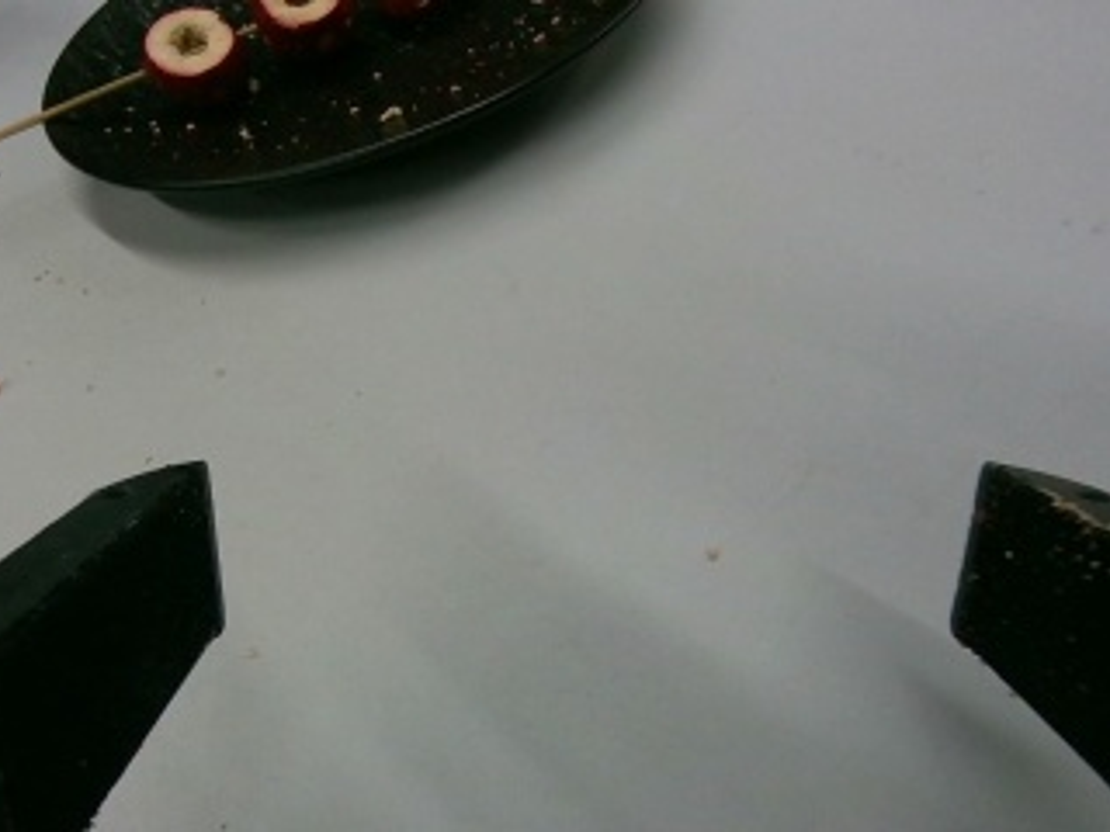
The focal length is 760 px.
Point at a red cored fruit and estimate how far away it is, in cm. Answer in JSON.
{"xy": [192, 43], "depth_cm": 22.4}
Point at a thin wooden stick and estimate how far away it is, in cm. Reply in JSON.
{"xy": [130, 78], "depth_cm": 23.8}
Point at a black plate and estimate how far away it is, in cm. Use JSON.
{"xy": [431, 71], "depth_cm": 21.0}
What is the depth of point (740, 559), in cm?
12.1
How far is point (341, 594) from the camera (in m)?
0.13
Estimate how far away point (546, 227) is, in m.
0.18
